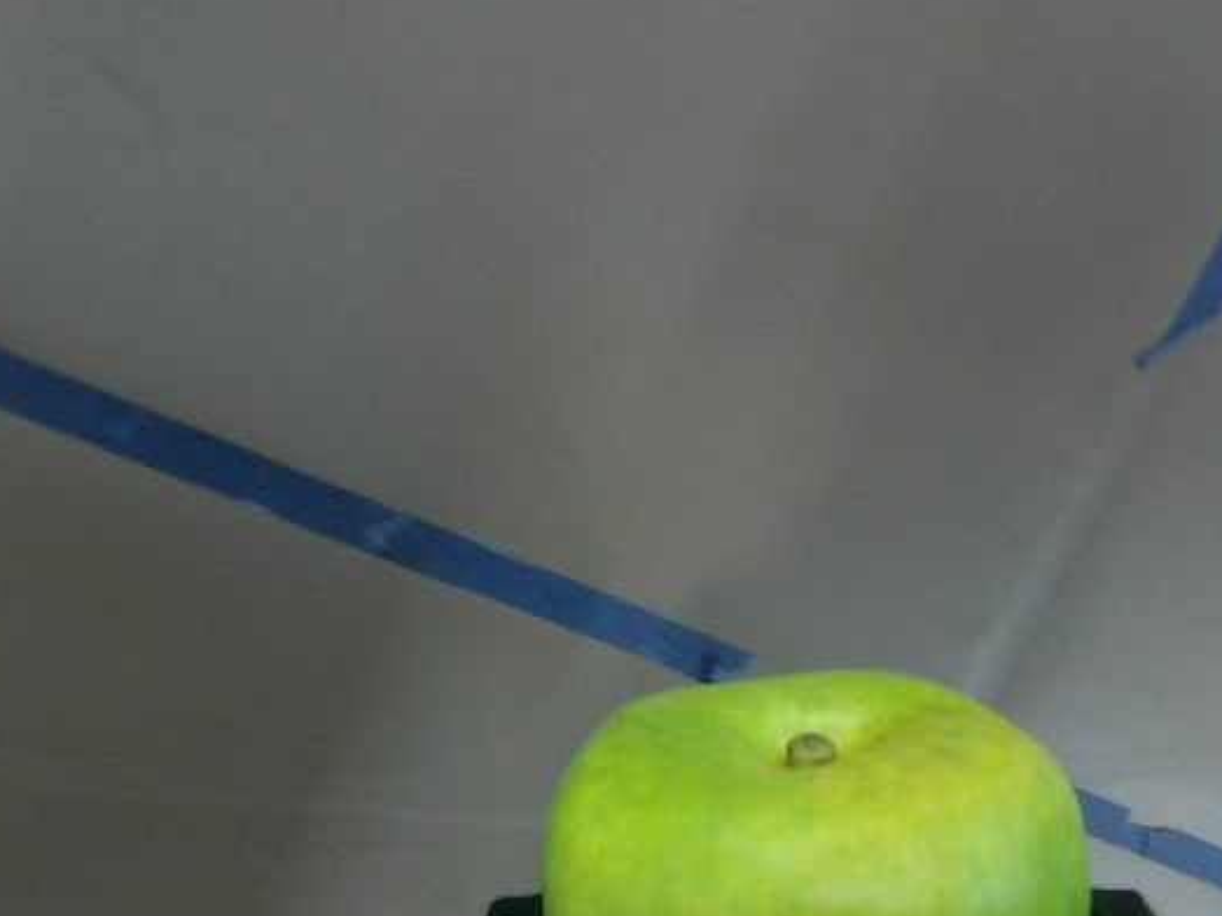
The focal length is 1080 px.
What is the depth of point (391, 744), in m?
0.219
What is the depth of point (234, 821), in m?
0.215
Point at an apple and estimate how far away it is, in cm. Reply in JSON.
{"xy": [816, 879], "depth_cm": 13.3}
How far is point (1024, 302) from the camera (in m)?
0.231
